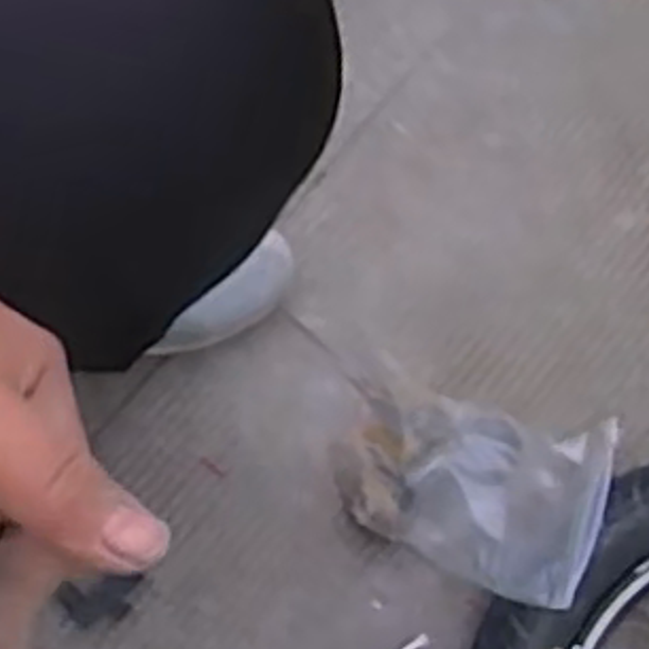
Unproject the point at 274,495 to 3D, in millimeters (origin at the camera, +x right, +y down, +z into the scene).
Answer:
(-31, 105, 775)

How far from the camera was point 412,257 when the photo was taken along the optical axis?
829 millimetres

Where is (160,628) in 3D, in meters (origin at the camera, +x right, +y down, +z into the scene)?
(-0.098, 0.181, 0.741)

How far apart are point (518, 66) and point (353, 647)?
0.401m

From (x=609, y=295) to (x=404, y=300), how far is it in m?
0.135

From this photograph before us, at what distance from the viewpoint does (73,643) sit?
730 mm

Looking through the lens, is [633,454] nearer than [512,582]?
No

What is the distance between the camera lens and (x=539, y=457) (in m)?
0.790

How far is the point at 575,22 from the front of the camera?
897 millimetres

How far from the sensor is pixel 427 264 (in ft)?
2.719

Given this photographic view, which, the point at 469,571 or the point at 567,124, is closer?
the point at 469,571

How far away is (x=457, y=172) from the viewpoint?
0.850m

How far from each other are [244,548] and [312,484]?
58mm

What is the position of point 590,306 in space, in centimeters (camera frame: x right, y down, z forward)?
(17.1, -1.1, 83.6)

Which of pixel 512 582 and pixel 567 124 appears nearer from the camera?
pixel 512 582

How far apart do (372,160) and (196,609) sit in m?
0.312

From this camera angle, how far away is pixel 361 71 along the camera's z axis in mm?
850

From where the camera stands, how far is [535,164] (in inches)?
33.80

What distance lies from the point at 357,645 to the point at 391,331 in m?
0.198

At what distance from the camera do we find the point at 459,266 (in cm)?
83.1

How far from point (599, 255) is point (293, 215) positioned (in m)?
0.201
